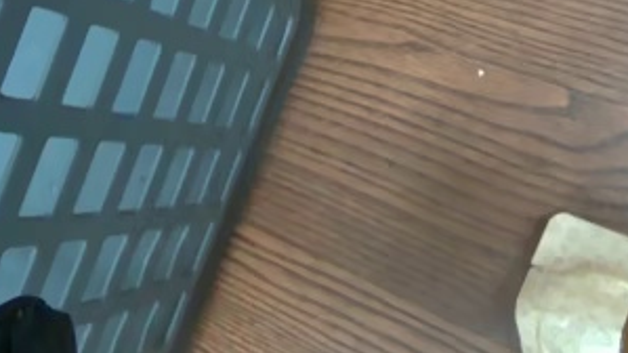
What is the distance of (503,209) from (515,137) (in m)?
0.034

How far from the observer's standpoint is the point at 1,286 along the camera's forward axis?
22.1cm

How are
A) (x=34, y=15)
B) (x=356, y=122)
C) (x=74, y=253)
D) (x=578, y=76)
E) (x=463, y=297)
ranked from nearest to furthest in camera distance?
(x=34, y=15) → (x=74, y=253) → (x=578, y=76) → (x=463, y=297) → (x=356, y=122)

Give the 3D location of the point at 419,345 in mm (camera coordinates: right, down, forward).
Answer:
(52, 81, 337)

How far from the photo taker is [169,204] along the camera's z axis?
0.951 ft

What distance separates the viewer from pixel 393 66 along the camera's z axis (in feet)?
1.136

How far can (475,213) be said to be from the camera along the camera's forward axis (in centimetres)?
32.6

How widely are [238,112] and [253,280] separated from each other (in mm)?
106

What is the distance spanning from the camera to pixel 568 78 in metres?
0.308

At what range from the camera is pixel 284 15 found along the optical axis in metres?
0.317

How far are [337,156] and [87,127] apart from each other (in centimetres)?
15.8

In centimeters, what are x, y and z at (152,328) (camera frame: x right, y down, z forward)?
(-7.1, 6.7, 32.4)

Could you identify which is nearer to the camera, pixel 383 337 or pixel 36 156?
pixel 36 156

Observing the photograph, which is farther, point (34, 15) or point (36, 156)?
point (36, 156)

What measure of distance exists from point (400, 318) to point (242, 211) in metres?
0.104

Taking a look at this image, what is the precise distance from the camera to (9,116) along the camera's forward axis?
195 millimetres

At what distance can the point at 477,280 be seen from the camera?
32.5 centimetres

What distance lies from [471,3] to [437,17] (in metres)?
0.019

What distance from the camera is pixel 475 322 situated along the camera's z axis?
0.325m

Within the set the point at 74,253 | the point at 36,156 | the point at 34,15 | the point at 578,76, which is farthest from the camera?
the point at 578,76

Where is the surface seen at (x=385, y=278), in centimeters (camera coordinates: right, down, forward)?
(3.6, 5.0, 34.5)

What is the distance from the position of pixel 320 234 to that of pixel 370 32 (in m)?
0.108

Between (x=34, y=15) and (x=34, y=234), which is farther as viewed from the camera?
(x=34, y=234)
